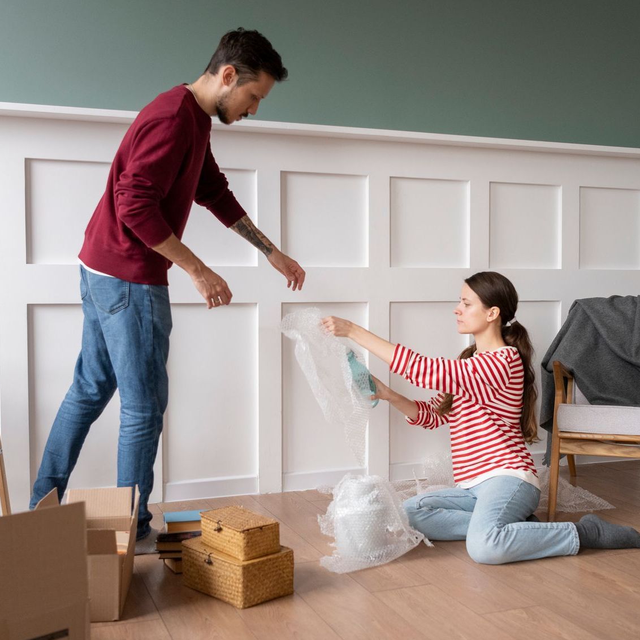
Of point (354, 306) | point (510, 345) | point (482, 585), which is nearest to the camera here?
point (482, 585)

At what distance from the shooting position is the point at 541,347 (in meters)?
3.26

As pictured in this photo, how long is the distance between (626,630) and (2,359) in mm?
1973

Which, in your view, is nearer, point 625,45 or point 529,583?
point 529,583

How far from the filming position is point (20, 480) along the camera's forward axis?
2551 millimetres

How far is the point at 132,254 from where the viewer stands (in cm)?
211

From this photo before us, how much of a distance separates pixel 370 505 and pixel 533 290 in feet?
4.91

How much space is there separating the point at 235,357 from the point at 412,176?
0.98 m

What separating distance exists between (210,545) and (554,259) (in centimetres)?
205

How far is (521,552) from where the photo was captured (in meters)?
2.09

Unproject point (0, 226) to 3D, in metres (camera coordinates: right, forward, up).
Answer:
(-1.04, 2.51, 0.30)

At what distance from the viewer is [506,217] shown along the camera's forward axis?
3197 mm

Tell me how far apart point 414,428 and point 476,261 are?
716 mm

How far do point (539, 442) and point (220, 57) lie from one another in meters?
2.09

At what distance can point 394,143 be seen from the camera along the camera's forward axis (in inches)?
117

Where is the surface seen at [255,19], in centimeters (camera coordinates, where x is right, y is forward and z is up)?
(-24, 282, 109)

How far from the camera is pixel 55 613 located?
1.12 meters

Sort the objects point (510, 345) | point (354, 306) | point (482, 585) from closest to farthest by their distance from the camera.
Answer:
1. point (482, 585)
2. point (510, 345)
3. point (354, 306)

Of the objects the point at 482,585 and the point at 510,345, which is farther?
the point at 510,345

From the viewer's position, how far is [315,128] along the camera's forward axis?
2796mm

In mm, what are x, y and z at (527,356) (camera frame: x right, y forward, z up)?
(633, 2370, -112)

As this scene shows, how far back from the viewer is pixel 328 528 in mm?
2362
